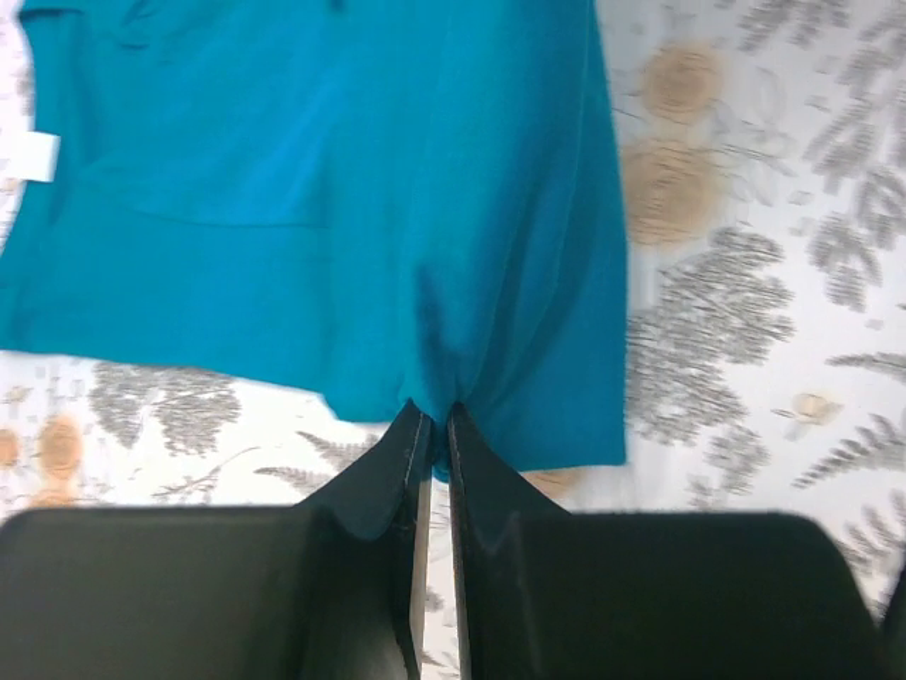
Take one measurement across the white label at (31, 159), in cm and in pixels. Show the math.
Real span ≈ 2.7 cm
Opposite edges: (29, 179), (35, 131)
Span in pixels = sqrt((35 - 29)^2 + (179 - 131)^2) = 48 px
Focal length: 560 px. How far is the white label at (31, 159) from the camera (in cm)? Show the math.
Depth = focal length * real span / span in pixels = 560 * 2.7 / 48 = 31.5 cm
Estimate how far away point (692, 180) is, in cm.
20.3
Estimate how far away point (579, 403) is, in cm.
18.9
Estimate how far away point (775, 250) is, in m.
0.193
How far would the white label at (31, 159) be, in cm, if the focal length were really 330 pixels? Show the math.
Depth = focal length * real span / span in pixels = 330 * 2.7 / 48 = 18.6 cm
